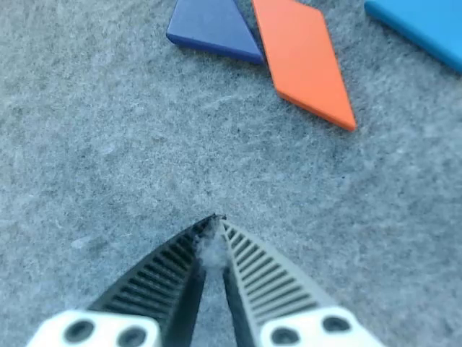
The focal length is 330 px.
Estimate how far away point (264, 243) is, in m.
0.11
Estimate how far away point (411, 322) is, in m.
0.12
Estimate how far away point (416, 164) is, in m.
0.12
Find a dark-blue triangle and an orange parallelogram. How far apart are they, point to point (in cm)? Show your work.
Dark-blue triangle: at (211, 25), depth ≈ 13.9 cm
Orange parallelogram: at (299, 50), depth ≈ 12.8 cm
Difference across the image ≈ 3.8 cm
Depth difference = 13.9 - 12.8 = 1.1 cm
Distance = sqrt(difference across the image^2 + depth difference^2) = sqrt(3.8^2 + 1.1^2) = 4.0 cm
